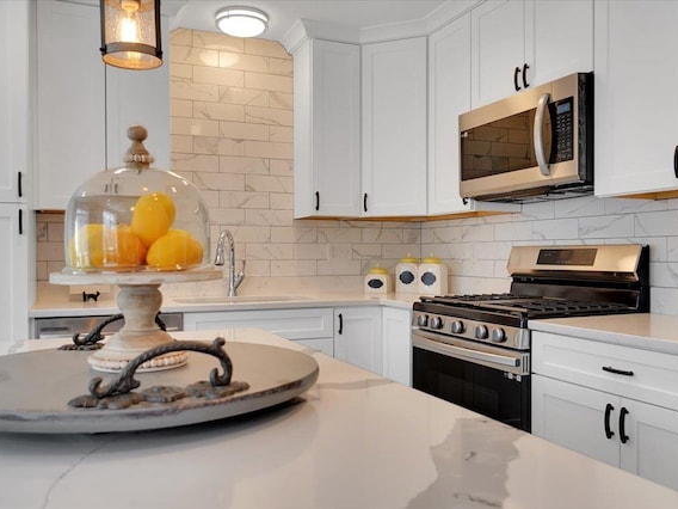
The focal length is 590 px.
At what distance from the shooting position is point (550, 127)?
2.49m

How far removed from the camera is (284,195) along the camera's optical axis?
12.5 feet

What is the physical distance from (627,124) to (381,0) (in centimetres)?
158

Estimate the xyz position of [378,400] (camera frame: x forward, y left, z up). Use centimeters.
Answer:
(95, -6, -23)

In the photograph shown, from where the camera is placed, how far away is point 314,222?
387cm

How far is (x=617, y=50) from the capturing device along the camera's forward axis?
2.26 meters

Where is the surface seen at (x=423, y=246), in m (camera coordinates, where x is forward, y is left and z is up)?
(4.12, -0.59, 0.05)

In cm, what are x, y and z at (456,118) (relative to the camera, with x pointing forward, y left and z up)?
(322, -64, 74)

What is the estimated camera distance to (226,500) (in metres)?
0.58

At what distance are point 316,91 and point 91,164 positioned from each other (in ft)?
4.43

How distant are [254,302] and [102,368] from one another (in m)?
2.16

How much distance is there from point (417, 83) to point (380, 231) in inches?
40.7

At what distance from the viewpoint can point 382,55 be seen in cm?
359

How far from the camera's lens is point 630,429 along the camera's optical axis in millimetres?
1836

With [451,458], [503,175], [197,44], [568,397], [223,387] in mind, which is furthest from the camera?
[197,44]

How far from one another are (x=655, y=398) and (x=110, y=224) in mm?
1610

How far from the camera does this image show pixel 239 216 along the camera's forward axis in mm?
3687

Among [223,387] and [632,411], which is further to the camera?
[632,411]

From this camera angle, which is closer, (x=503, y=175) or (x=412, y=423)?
(x=412, y=423)

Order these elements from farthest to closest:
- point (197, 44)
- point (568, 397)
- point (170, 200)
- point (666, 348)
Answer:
point (197, 44) > point (568, 397) > point (666, 348) > point (170, 200)

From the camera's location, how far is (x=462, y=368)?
254cm

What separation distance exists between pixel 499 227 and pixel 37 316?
243 centimetres

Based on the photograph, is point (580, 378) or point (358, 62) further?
point (358, 62)
